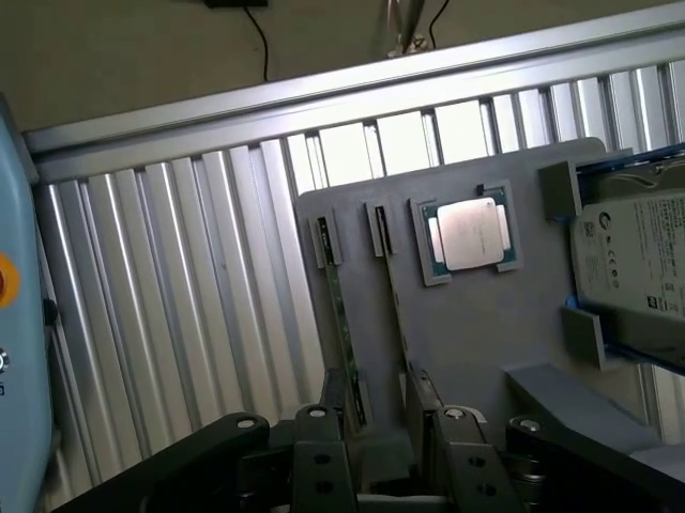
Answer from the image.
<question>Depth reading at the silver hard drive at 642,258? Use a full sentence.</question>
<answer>From the look of it, the silver hard drive at 642,258 is 8.2 in from the camera.</answer>
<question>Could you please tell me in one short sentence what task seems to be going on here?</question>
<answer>A robot gripper seems to be handling computer parts held in a grey fixture.</answer>
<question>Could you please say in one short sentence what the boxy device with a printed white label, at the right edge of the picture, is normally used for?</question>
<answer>It is normally used for storing computer data.</answer>
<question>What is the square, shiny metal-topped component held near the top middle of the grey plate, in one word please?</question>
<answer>Processor</answer>
